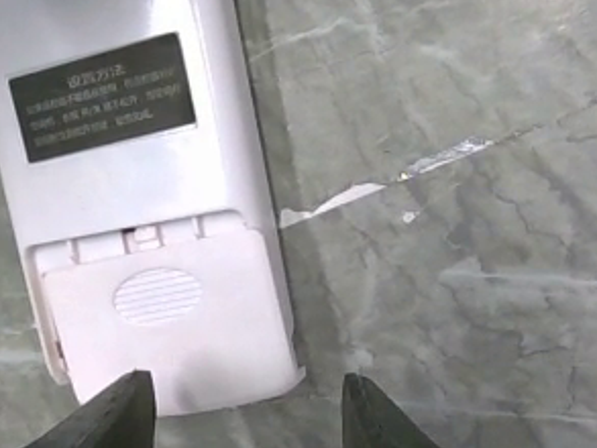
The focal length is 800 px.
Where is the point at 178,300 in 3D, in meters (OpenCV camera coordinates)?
(-0.024, 0.015, 0.157)

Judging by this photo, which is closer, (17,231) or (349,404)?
(349,404)

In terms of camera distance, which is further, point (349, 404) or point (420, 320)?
point (420, 320)

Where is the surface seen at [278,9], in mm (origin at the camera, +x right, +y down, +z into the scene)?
(-4, -43, 166)

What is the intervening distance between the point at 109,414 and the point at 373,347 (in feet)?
0.22

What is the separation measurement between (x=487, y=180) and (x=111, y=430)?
0.293 ft

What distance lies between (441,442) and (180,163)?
0.262 feet

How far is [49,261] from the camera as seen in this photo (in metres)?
0.16

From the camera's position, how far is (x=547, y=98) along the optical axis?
0.515 feet

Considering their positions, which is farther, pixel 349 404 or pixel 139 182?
pixel 139 182

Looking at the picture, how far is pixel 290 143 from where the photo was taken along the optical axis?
0.17 metres

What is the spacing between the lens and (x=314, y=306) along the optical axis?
6.73 inches

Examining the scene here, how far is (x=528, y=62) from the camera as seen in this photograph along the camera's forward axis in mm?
157

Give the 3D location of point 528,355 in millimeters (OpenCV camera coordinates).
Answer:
(47, 27, 163)

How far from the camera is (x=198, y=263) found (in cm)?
15.6

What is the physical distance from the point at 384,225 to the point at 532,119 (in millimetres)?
35

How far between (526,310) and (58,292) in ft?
0.31

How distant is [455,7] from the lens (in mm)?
159

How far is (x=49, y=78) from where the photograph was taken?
158mm

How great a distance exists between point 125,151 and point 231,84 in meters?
0.02

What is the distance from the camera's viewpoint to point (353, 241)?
0.17m
